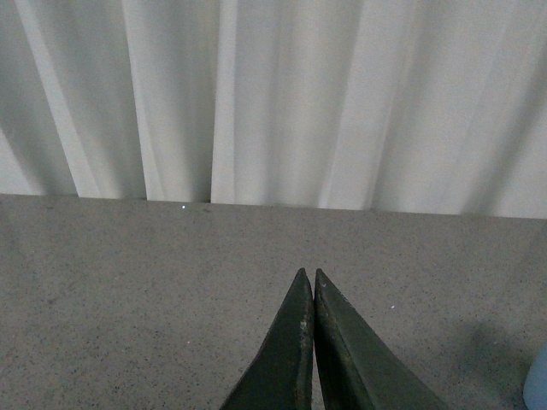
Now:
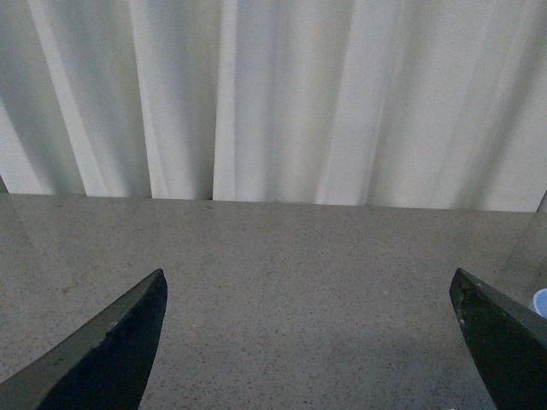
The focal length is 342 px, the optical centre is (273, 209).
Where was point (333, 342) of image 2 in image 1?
hidden
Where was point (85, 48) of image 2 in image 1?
[74, 41]
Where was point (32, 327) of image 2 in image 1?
[14, 344]
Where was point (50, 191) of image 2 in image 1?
[40, 192]
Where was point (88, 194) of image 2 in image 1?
[80, 195]
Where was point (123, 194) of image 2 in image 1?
[116, 195]
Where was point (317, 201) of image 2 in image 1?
[320, 204]
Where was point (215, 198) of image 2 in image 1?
[213, 201]
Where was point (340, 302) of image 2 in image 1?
hidden
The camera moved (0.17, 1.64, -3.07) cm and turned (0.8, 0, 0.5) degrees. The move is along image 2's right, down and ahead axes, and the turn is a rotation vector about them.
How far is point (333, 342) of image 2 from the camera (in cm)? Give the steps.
Match in image 1: hidden, so can't triangulate
Depth ≈ 39.6 cm
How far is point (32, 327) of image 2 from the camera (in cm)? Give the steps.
Match in image 1: (14, 344)
Lens distortion: small
With the camera's turn undone = (14, 344) rotated by (-0.8, 0, -0.5) degrees = (14, 352)
Disparity in y = 352 − 327 = 25 px
Pixels from centre = 352 − 209 = 143 px
Depth = (focal length × move down − pixels from centre × move ahead) / disparity = (342 × 1.64 − 143 × (-3.07)) / 25 = (560.88 − (-439.01)) / 25 = 999.89 / 25 = 40.0 cm
